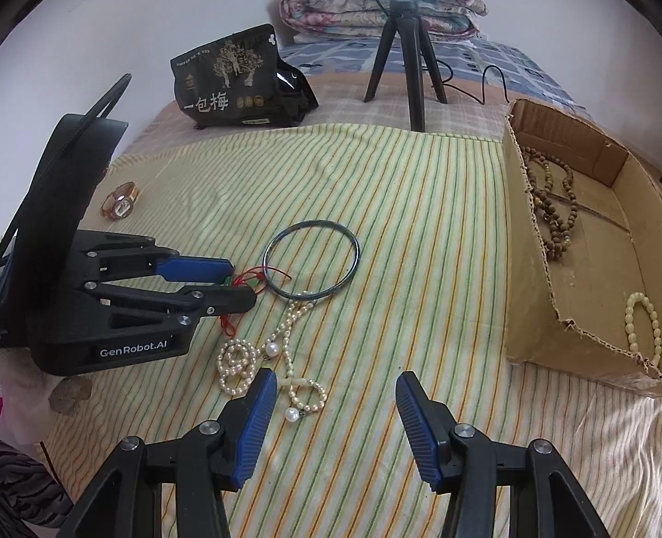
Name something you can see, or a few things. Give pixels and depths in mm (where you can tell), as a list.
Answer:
- cardboard box (532, 312): 103 mm
- pearl necklace (272, 348)
- cream bracelet (641, 321)

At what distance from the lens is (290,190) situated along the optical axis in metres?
0.248

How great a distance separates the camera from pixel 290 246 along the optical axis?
20.7cm

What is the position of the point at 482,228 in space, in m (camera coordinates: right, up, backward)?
(0.114, 0.033, -0.189)

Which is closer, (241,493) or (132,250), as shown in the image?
(241,493)

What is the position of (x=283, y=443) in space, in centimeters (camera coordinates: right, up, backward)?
(-2.7, -9.5, -13.2)

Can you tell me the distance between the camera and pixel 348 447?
0.125m

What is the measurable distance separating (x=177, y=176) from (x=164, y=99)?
44.2cm

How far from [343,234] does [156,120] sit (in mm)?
616

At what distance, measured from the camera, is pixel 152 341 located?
0.332 ft

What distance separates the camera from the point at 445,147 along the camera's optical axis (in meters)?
0.259

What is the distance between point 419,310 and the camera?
0.163m

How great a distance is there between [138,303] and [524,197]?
213mm

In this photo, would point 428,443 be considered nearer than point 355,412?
Yes

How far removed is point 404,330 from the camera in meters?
0.157

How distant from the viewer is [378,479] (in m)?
0.113

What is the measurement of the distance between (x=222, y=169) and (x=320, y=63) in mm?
488
